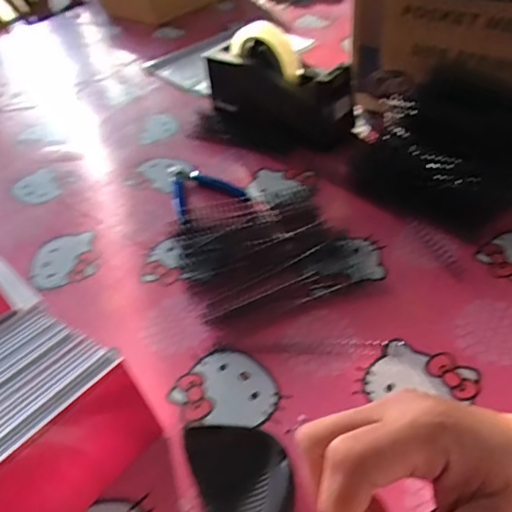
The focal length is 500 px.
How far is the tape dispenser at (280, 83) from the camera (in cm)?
64.7
